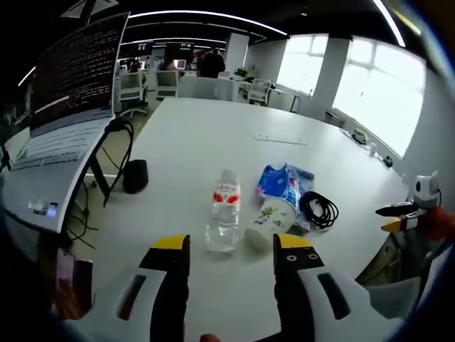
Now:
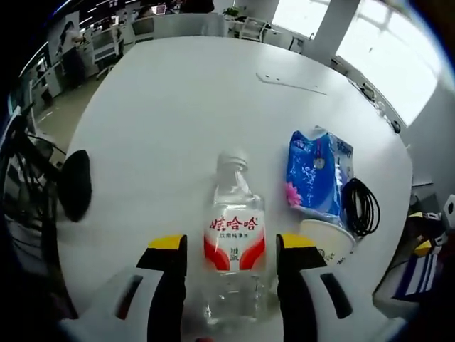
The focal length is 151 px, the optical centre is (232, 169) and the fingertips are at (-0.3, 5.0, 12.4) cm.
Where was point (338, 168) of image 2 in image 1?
[298, 186]
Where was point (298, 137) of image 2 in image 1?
[269, 168]
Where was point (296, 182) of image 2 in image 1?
[263, 189]
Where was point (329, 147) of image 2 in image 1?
[286, 172]
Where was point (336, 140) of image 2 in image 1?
[296, 170]
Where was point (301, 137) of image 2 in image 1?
[271, 168]
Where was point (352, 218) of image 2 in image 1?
[311, 214]
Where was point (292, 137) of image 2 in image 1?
[265, 168]
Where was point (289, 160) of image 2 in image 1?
[260, 179]
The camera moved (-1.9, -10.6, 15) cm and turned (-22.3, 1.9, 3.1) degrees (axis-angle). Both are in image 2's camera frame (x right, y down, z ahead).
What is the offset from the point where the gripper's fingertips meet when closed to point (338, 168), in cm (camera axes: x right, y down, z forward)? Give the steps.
In image 1: (298, 186)
Lens distortion: large, but it has little effect on this depth
Corrected for the turn = (298, 186) rotated by (22.3, -1.9, -3.1) degrees = (294, 123)
Disparity in y = 123 - 168 = -45 px
Pixels from centre = 123 - 169 = -46 px
Depth = (focal length * move down - pixels from centre * move ahead) / disparity = (151 * (-10.6) - (-46) * 15) / (-45) = (-1600.6 - (-690)) / (-45) = -910.6 / (-45) = 20.2 cm
Right of the camera: about 17.4 cm
Down from the camera: about -0.2 cm
Offset = (right, down, depth) - fingertips = (17.4, -0.2, 20.2) - (-0.3, 5.0, 12.4) = (17.7, -5.2, 7.8) cm
Between the fingers? no
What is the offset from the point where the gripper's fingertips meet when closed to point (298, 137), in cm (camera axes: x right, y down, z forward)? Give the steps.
In image 1: (269, 168)
Lens distortion: too large to triangulate
Depth by eye: about 20.7 cm
Right of the camera: about 10.1 cm
Down from the camera: about -4.9 cm
Offset = (right, down, depth) - fingertips = (10.1, -4.9, 20.7) - (-0.3, 5.0, 12.4) = (10.4, -9.9, 8.3) cm
Between the fingers? no
